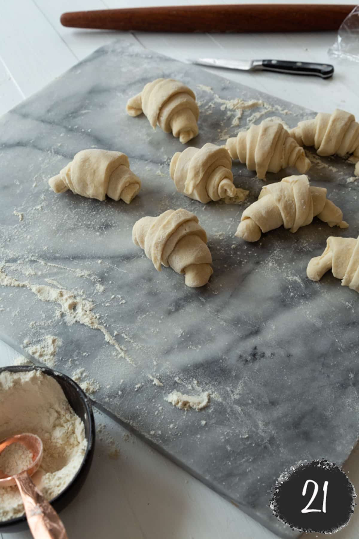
length (the knife with black handle seen at (269, 66)) (mm) = 197
the wooden rolling pin breadth (mm) = 34
the black knife handle seen at (299, 68)_width (mm) = 17
distance from the black knife handle seen at (299, 68) to the wooden rolling pin seen at (214, 19) (mm) = 158
straight-line distance the unbaked croissant seen at (288, 208) to the knife with black handle seen at (269, 66) (mm) = 298
object length the wooden rolling pin (mm) = 413
